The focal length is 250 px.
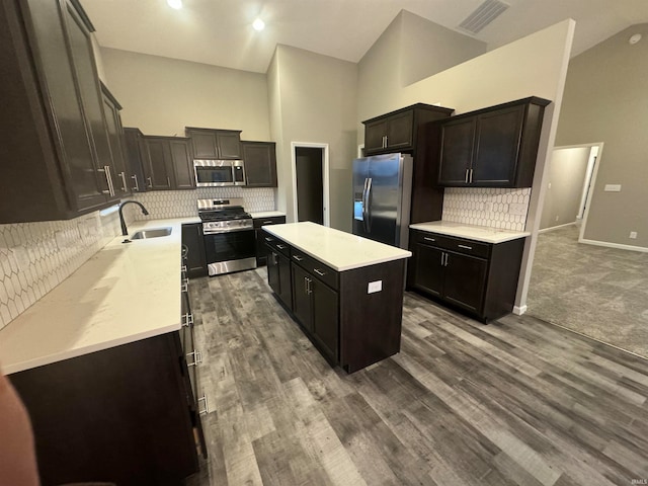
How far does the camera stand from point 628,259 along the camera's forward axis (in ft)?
14.8

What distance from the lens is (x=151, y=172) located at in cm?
390

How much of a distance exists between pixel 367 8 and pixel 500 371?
484 cm

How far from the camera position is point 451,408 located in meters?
1.72

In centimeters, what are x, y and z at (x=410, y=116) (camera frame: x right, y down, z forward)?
(105, -153, 309)

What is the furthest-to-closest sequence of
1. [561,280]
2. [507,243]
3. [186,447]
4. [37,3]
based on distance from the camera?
[561,280] → [507,243] → [186,447] → [37,3]

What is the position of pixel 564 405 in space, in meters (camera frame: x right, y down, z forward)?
(1.63, 1.10, 1.73)

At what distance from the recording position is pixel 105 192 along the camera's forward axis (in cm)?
149

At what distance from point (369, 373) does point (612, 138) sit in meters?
6.74

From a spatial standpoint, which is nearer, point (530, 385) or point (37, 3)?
point (37, 3)

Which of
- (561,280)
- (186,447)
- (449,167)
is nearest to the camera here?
(186,447)

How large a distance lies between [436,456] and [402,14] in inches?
205

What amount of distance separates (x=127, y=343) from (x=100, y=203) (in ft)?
2.65

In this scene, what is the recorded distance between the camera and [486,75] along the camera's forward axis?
2.86m

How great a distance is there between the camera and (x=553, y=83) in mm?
2375

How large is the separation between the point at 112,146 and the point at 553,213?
30.0 feet

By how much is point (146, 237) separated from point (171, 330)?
2849 mm

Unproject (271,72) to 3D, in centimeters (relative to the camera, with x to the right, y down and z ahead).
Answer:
(-93, -303, 452)

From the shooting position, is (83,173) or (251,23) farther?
(251,23)

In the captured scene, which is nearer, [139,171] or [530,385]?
[530,385]

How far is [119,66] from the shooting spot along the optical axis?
381cm

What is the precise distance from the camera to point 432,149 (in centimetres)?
322

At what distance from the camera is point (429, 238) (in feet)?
10.1
